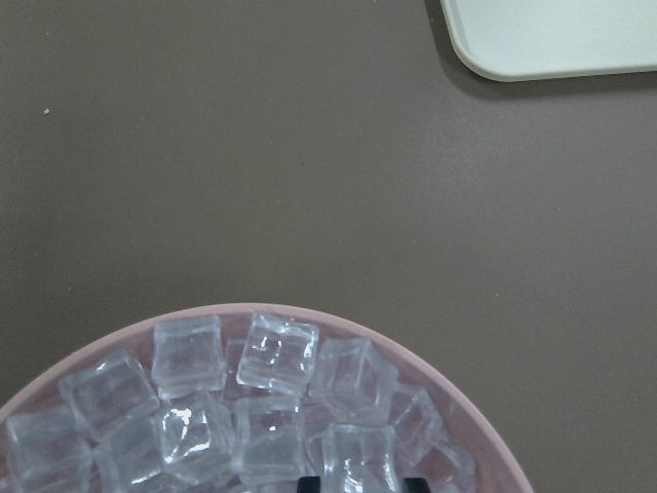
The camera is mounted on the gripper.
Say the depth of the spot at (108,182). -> 28 centimetres
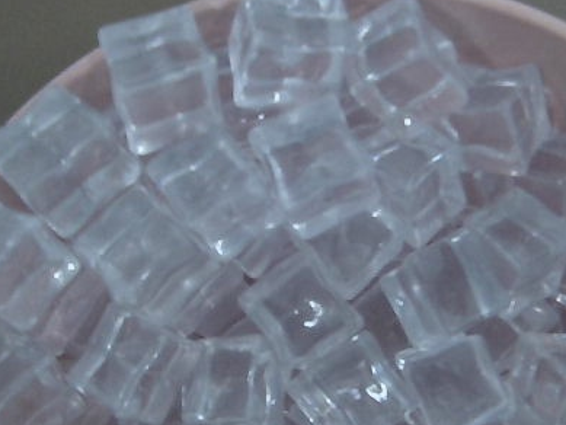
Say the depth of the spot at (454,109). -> 17 centimetres
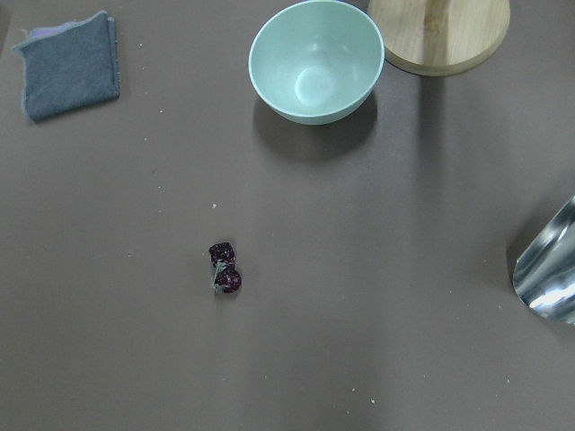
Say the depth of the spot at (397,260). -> 40 centimetres
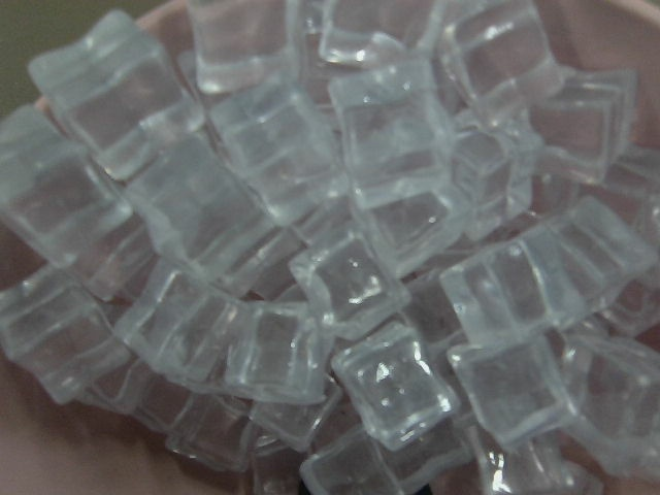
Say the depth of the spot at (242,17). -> 11 centimetres
